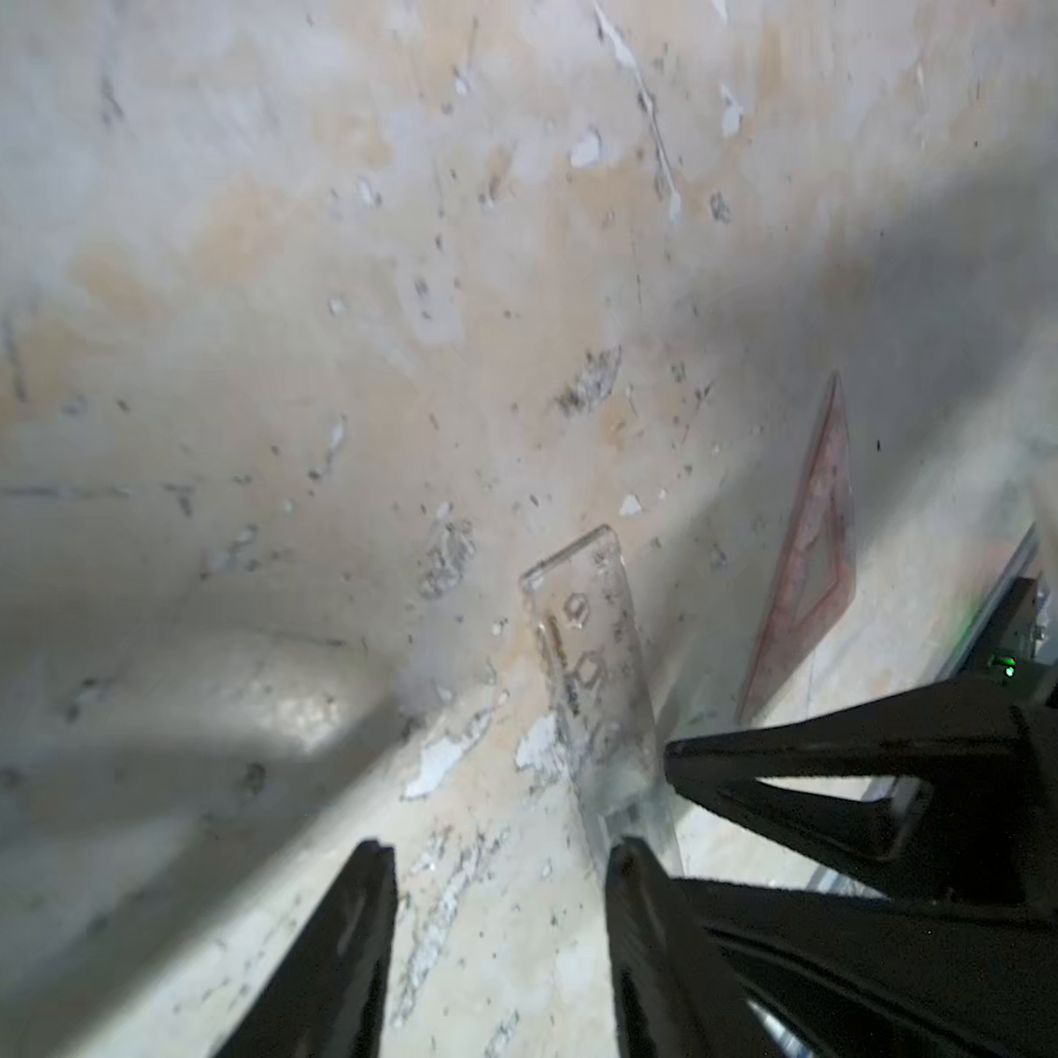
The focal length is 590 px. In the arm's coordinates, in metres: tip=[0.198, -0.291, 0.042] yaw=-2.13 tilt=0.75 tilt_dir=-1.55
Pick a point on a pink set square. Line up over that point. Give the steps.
Pink set square: at (810, 540)
Spot straight below the gripper: (508, 866)
Error right in the picture ≈ 0.167 m
Error up in the picture ≈ 0.036 m
Picture right, in the arm's axes = (cos(yaw), sin(yaw)) = (cos(-2.13), sin(-2.13)) = (-0.531, -0.848)
Picture up, in the arm's axes = (-sin(yaw), cos(yaw)) = (0.848, -0.531)
Move = error right * picture right + error up * picture up = 0.167 * (-0.531, -0.848) + 0.036 * (0.848, -0.531) = (-0.058, -0.161) m
Goal = tip + move = (0.198, -0.291) + (-0.058, -0.161) = (0.140, -0.452) m
Length of the move = sqrt((-0.058)^2 + (-0.161)^2) = 0.171 m
Lined up to begin with (within 0.02 m)? 0.171 >= 0.02, so no
